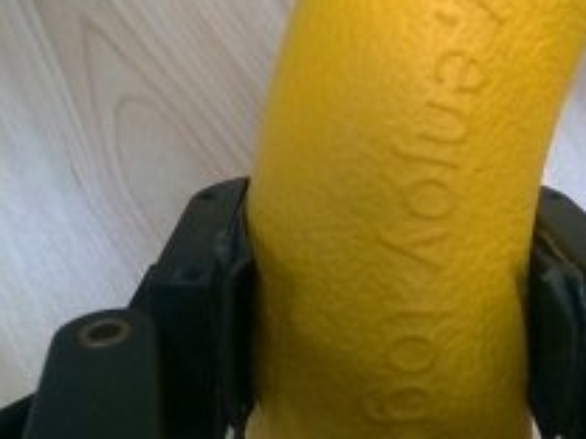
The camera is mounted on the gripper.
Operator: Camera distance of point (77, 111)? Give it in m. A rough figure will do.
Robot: around 0.19 m
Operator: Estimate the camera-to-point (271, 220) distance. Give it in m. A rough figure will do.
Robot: around 0.08 m
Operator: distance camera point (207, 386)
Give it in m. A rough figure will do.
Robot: around 0.07 m
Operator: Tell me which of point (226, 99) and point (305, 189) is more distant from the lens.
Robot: point (226, 99)
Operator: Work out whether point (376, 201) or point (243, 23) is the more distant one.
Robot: point (243, 23)
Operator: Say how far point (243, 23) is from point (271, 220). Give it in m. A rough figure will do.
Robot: around 0.13 m
